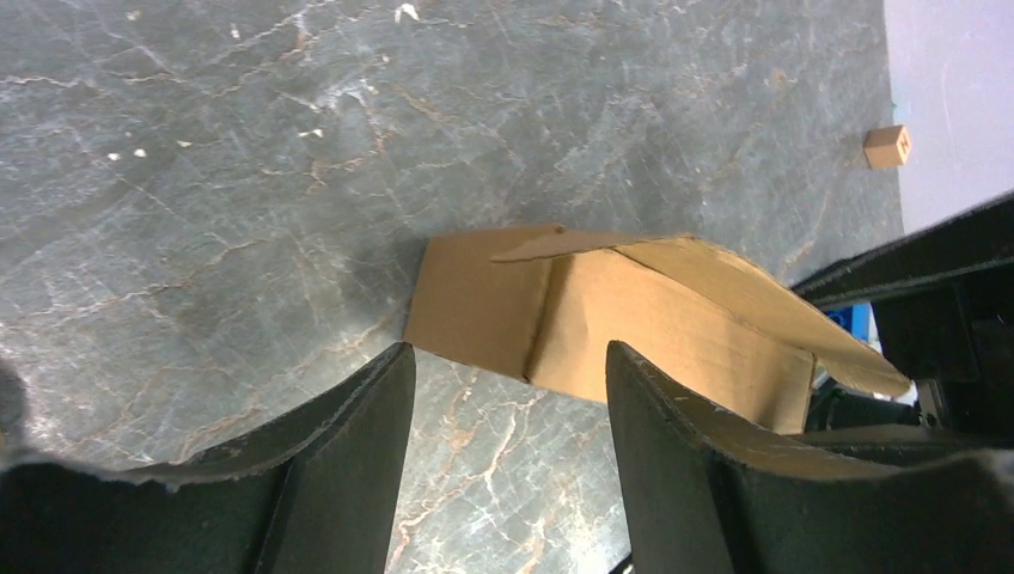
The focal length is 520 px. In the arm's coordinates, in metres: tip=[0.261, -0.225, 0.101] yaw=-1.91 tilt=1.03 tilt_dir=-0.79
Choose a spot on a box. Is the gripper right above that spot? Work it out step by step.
Box: at (533, 292)
Going straight down, the gripper lands at: (383, 331)
Error right in the picture ≈ 0.014 m
Error up in the picture ≈ 0.018 m
Picture right, in the arm's axes = (cos(yaw), sin(yaw)) = (cos(-1.91), sin(-1.91)) = (-0.333, -0.943)
Picture up, in the arm's axes = (-sin(yaw), cos(yaw)) = (0.943, -0.333)
Move = error right * picture right + error up * picture up = 0.014 * (-0.333, -0.943) + 0.018 * (0.943, -0.333) = (0.012, -0.019) m
Target = tip + move = (0.261, -0.225) + (0.012, -0.019) = (0.273, -0.244) m
Distance to move = sqrt(0.012^2 + (-0.019)^2) = 0.022 m
Lined up (within 0.02 m)? 0.022 >= 0.02, so no
